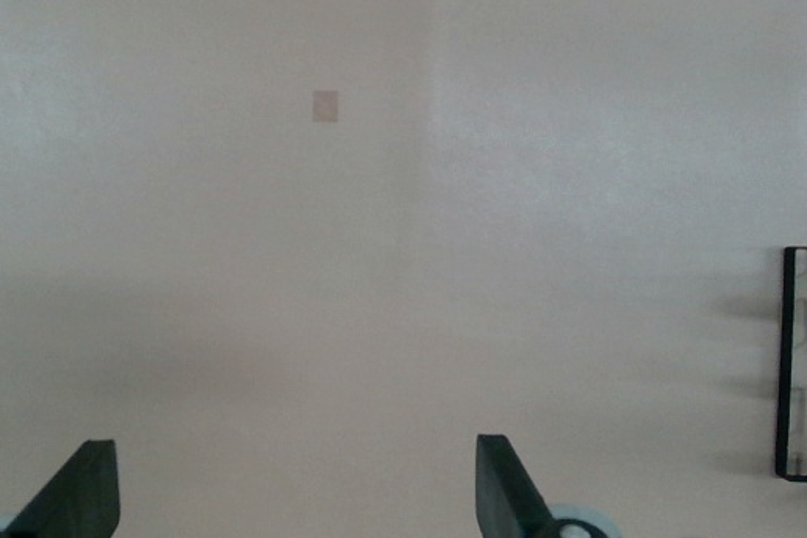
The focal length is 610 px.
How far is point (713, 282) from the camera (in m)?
0.585
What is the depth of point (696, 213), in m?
0.585
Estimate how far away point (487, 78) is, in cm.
58.3
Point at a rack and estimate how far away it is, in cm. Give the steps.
Location: (806, 362)
Opposite edges: (803, 247), (803, 482)
Size in the image = 482 − 247 = 235 px
True size ≈ 22.5 cm
Depth = focal length × true size ÷ size in the image = 610 × 22.5 ÷ 235 = 58.4 cm
